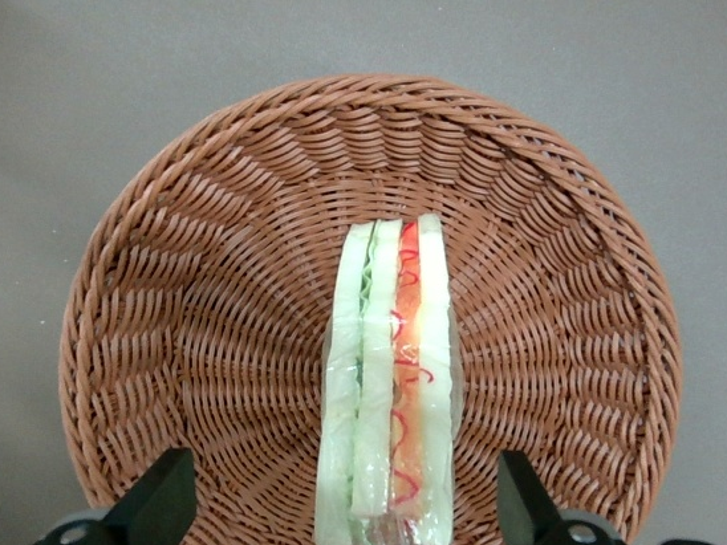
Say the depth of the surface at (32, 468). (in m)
0.310 metres
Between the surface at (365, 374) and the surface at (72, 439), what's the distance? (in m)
0.158 metres
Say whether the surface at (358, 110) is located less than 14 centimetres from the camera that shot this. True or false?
false
